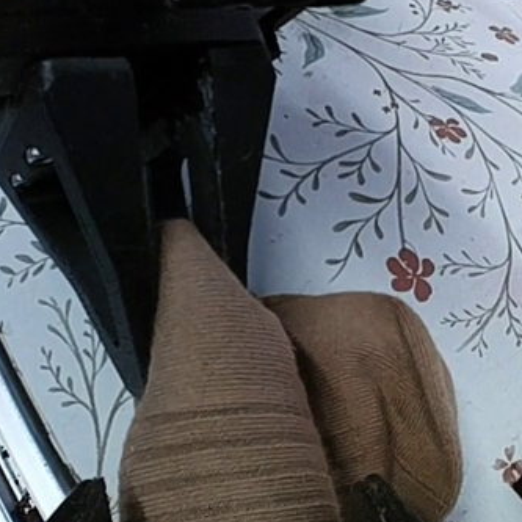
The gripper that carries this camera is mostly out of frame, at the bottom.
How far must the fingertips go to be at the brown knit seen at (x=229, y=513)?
Approx. 0.6 cm.
